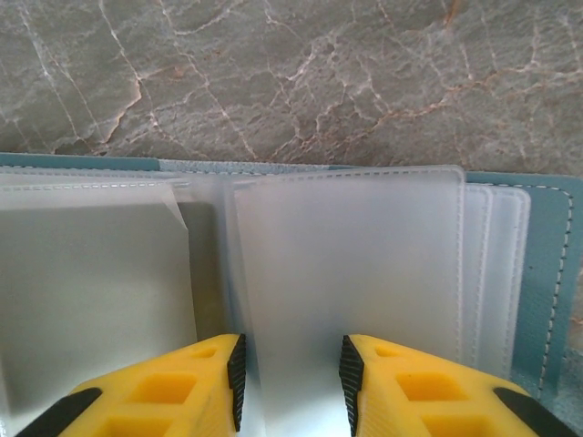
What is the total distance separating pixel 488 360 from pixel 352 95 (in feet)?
0.243

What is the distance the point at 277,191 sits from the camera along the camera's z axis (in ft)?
0.271

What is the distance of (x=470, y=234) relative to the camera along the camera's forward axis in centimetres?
8.3

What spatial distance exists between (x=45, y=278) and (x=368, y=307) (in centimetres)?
8.2

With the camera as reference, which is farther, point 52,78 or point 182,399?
point 52,78

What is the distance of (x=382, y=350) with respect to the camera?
79 millimetres

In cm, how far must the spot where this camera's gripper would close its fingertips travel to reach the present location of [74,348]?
5.9

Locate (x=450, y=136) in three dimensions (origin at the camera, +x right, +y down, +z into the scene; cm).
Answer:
(3.7, -1.9, 8.5)

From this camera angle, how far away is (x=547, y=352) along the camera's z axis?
0.089m

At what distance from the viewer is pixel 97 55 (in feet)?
0.297

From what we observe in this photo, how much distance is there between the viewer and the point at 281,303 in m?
0.087

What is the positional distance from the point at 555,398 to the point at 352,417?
5.5 cm

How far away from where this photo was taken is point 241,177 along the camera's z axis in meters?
0.086

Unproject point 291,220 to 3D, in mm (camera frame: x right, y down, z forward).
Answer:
(-1, 1, 83)

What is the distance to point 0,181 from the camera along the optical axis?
8.9cm

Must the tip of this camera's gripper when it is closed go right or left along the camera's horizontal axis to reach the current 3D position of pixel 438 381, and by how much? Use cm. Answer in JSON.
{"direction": "right", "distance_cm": 2.8}

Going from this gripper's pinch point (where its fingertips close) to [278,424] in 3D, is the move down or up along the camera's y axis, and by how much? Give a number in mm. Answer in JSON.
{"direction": "down", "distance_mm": 21}

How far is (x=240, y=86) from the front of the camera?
3.46 inches

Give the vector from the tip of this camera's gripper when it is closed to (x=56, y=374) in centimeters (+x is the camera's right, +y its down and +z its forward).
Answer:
(-6.6, 0.8, 0.3)

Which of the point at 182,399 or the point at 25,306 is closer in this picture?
the point at 182,399

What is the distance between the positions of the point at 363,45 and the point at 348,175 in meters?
0.031

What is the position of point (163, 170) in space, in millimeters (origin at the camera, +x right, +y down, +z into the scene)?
(-33, -11, 89)

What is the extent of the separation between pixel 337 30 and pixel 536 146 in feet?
0.178
